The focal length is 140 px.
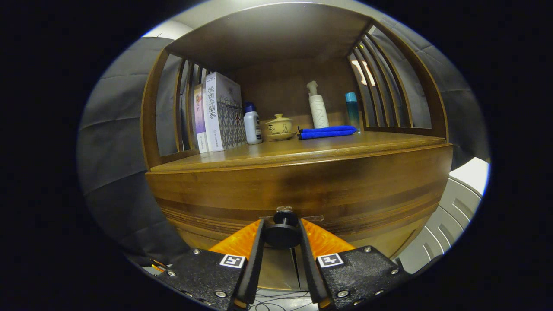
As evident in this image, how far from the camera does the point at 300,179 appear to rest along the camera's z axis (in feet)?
0.454

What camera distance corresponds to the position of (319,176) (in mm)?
135

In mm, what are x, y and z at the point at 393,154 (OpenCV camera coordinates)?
(119, -8, 114)

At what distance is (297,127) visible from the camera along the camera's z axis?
434 millimetres

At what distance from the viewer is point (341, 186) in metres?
0.133

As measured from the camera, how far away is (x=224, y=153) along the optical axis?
0.263 metres

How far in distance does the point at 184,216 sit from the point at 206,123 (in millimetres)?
271

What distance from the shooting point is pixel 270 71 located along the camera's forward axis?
450 millimetres

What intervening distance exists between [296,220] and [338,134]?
9.52 inches

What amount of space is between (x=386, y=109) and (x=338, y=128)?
0.523 ft

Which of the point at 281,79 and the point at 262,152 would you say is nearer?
the point at 262,152

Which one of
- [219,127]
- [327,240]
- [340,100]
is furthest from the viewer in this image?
[340,100]

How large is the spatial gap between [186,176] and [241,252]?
0.461 feet

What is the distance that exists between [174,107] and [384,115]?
21.47 inches

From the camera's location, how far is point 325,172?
0.133 m

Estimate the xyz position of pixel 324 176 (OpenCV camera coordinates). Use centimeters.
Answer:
(4.3, 1.8, 13.4)

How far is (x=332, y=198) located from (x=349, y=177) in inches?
1.24

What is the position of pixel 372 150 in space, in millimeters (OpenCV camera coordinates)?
(93, -12, 121)

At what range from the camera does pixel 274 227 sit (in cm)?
11.4

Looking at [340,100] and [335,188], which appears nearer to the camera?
[335,188]

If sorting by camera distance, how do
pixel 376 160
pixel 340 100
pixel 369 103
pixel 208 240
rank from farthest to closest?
pixel 340 100, pixel 369 103, pixel 208 240, pixel 376 160

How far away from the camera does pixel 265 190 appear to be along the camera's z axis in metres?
0.147

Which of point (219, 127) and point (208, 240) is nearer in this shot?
point (208, 240)
